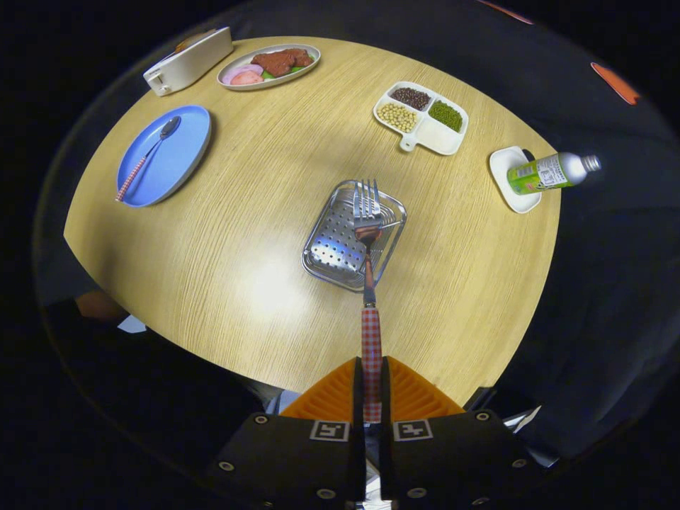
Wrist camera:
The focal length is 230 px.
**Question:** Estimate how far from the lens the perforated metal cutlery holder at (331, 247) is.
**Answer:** 28.8 cm

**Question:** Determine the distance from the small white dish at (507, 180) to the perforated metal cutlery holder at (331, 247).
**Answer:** 32.2 cm

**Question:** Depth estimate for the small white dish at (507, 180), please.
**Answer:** 30.2 cm

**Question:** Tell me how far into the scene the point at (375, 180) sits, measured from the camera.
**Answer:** 29.9 cm

